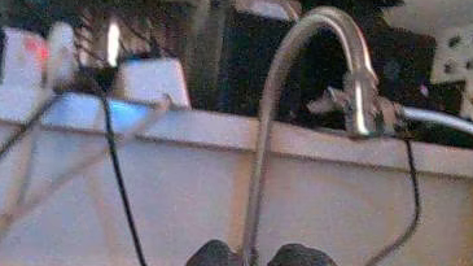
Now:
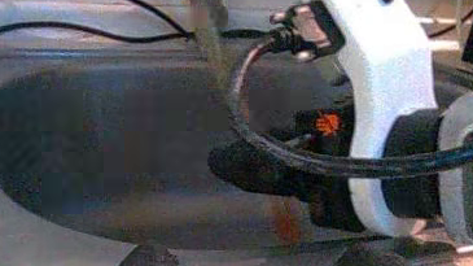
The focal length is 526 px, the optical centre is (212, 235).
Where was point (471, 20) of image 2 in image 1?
out of view
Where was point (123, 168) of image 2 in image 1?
out of view
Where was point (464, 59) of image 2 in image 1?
out of view
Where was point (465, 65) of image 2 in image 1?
out of view
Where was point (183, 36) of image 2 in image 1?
out of view
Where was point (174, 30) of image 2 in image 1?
out of view
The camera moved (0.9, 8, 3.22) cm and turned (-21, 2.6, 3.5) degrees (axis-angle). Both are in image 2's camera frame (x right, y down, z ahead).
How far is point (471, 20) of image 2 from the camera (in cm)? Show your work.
Same point in image 1: out of view, so can't triangulate
Depth ≈ 63.7 cm
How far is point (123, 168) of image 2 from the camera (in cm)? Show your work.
Same point in image 1: out of view, so can't triangulate
Depth ≈ 55.9 cm
